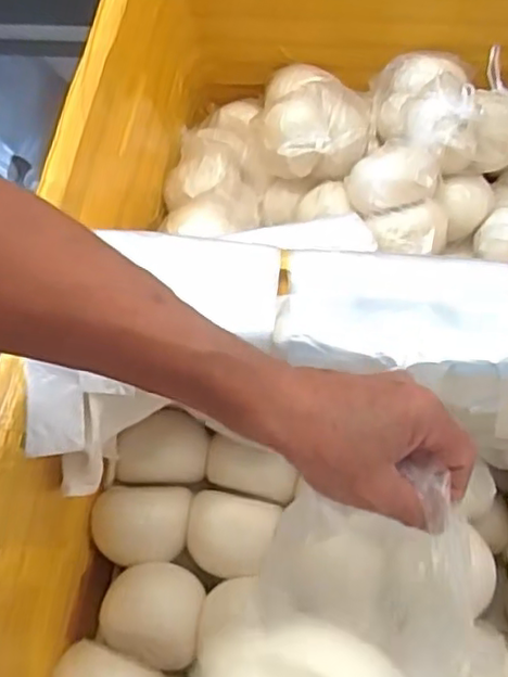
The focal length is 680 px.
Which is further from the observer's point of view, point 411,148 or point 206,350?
point 411,148

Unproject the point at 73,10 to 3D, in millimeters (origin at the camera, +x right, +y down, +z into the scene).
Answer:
(-229, -416, 839)

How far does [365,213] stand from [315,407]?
407 mm

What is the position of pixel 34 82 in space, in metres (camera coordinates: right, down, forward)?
(-0.402, -0.470, 1.237)

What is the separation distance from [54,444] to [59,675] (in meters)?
0.20

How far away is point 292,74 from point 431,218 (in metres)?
0.27

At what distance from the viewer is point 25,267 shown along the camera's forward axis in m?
0.30

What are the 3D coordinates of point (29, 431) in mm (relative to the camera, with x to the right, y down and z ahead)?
(-149, 60, 485)

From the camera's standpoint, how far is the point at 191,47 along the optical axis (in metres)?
0.83

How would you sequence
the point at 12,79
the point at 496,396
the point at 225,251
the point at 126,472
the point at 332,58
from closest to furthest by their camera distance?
the point at 496,396
the point at 225,251
the point at 126,472
the point at 332,58
the point at 12,79

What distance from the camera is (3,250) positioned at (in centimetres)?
29.9

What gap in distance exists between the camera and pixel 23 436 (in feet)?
1.58

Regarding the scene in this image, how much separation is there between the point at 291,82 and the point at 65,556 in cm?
54.2

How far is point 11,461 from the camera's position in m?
0.48

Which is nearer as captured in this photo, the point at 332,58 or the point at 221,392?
the point at 221,392

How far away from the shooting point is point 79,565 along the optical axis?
606 millimetres

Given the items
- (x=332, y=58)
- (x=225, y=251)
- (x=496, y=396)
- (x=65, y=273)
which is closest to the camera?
(x=65, y=273)

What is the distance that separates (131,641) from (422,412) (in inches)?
14.24

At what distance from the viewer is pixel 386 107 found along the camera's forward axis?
77.9 centimetres

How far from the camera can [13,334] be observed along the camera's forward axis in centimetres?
32.5

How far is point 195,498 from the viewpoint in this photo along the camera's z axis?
0.63m

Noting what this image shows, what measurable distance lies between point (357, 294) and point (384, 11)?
433 millimetres

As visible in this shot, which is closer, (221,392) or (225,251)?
(221,392)
